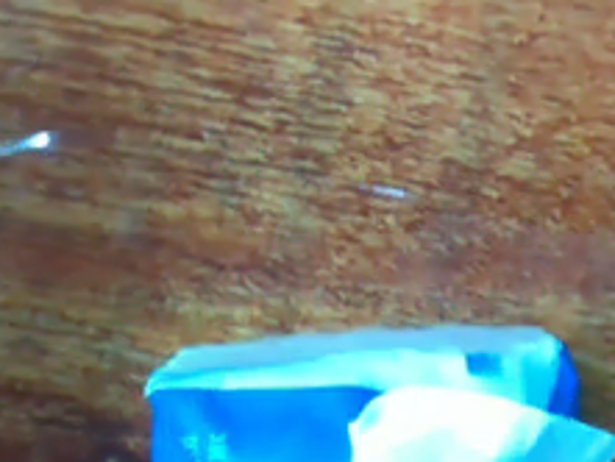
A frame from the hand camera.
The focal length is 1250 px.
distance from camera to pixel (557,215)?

12.5 inches.

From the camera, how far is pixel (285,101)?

12.7 inches.

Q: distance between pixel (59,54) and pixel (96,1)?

0.6 inches.

